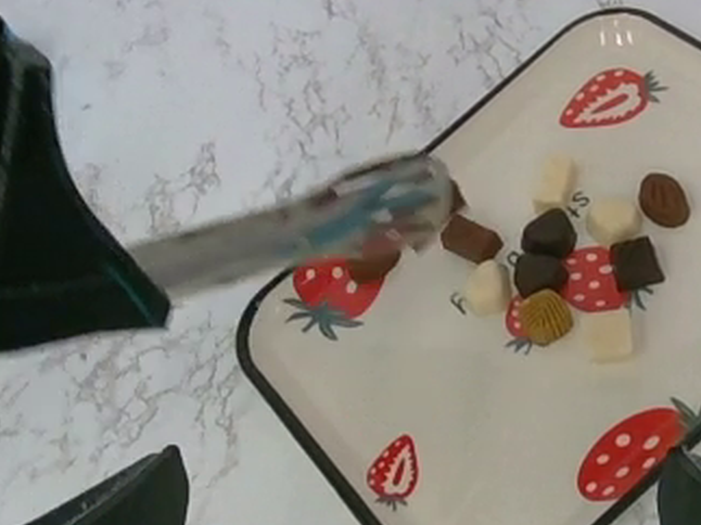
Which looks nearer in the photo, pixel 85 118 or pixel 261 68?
pixel 261 68

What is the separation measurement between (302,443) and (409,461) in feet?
0.21

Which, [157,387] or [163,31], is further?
[163,31]

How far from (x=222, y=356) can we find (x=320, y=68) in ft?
0.81

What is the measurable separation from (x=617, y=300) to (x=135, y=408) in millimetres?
322

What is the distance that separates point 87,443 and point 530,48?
0.41 metres

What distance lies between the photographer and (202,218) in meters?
0.65

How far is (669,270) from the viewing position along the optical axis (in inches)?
18.78

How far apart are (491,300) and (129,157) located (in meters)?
0.35

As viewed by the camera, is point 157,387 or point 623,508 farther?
point 157,387

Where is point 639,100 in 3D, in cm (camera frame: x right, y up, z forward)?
(18.7, 10.4, 54.6)

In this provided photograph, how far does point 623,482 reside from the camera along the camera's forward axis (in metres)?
0.42

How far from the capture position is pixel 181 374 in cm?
57.7

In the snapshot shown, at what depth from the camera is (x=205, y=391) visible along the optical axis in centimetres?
56.1

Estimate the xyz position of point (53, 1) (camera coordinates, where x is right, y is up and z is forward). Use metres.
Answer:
(-0.286, 0.250, 0.878)

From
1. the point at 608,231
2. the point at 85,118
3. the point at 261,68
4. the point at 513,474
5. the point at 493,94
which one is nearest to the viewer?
the point at 513,474

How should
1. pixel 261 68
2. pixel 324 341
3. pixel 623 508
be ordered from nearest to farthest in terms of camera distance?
pixel 623 508, pixel 324 341, pixel 261 68

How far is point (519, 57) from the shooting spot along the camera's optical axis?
2.002 ft

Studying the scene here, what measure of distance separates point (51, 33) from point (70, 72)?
0.07m

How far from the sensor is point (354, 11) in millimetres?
703

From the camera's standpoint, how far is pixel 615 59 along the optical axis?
1.875 feet

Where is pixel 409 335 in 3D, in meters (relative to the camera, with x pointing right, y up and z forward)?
(0.037, -0.045, 0.521)

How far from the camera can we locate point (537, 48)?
609 mm
